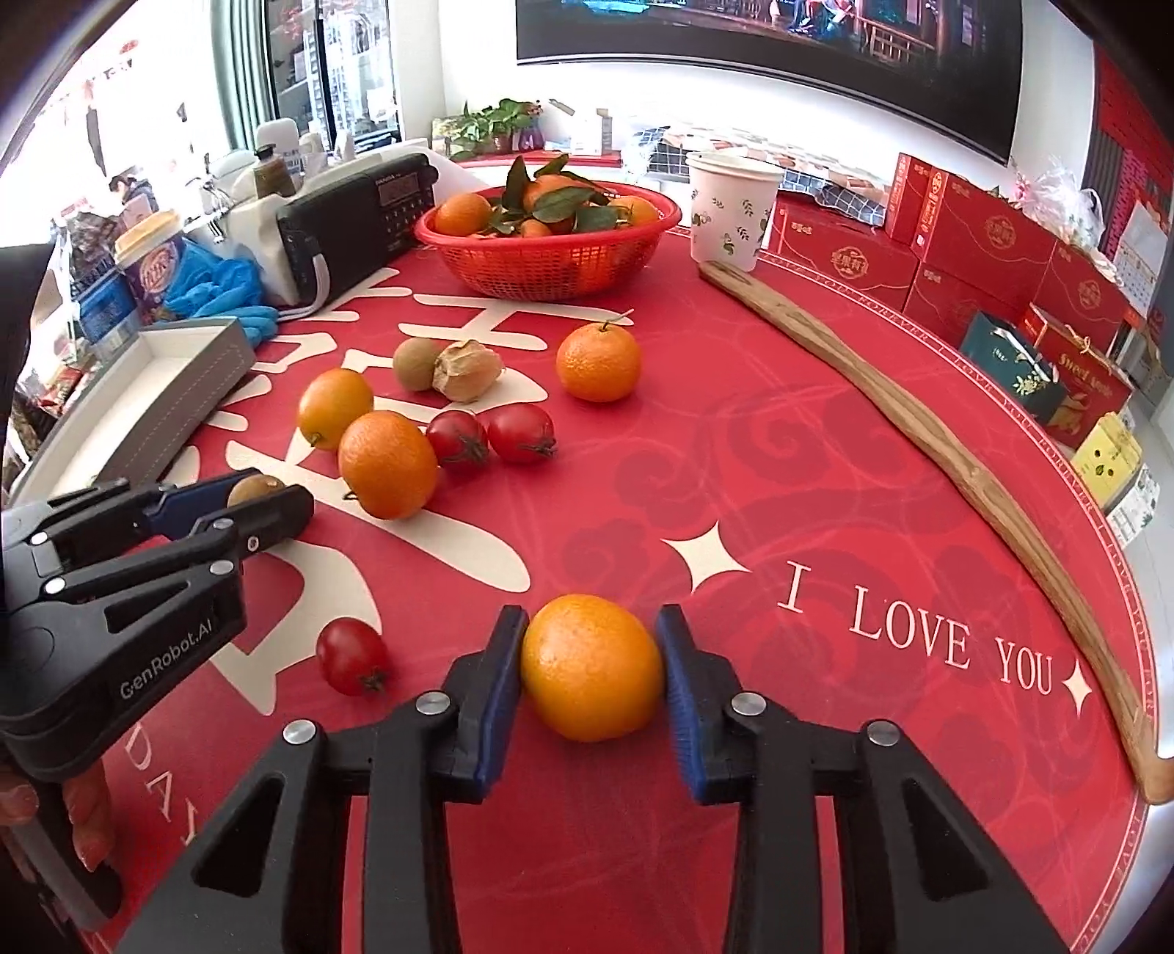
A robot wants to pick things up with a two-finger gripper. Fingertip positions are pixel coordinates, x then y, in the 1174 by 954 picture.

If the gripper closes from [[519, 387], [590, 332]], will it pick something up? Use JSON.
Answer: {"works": false, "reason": "misses"}

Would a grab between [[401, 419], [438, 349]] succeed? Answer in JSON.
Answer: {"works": true}

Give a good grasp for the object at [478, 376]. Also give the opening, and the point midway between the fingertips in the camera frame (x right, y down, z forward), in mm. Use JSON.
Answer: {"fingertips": [[387, 379], [515, 387]], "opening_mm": 68, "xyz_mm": [-67, -55, 196]}

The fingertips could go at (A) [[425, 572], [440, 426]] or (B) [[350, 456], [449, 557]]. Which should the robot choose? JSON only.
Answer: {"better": "B", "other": "blocked"}

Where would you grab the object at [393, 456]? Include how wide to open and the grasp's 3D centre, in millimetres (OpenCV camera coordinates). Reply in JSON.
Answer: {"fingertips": [[343, 537], [451, 449]], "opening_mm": 52, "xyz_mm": [-69, -4, 152]}

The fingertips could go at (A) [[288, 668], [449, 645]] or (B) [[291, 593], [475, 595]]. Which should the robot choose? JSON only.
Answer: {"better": "A", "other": "misses"}

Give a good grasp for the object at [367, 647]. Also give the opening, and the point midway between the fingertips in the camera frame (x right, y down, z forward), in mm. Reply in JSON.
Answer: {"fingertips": [[324, 724], [402, 608]], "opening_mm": 45, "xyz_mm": [-68, 49, 116]}

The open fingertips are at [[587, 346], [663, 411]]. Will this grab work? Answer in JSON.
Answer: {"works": true}

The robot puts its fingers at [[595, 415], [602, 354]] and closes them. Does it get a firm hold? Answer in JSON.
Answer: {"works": true}

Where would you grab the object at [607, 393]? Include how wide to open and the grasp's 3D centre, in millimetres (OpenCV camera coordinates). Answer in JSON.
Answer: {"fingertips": [[545, 391], [650, 372]], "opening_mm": 48, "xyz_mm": [3, -52, 191]}

